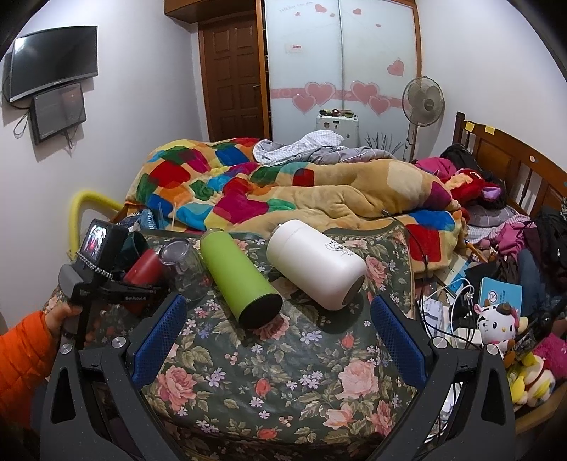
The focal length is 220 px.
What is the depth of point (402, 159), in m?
1.792
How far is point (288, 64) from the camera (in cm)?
160.6
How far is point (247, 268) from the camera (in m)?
0.297
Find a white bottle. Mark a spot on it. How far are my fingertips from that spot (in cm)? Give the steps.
Where the fingertips would meet: pixel (278, 295), depth ≈ 12.9 cm
White bottle: pixel (327, 271), depth ≈ 26.2 cm
Forward = object depth − fingertip depth = 26.2 − 12.9 = 13.3 cm
Right of the fingertips ≈ 6.2 cm
Down from the fingertips ≈ 0.8 cm
Straight-line distance = √(forward² + right² + down²) = √(13.3² + 6.2² + 0.8²) = 14.7 cm
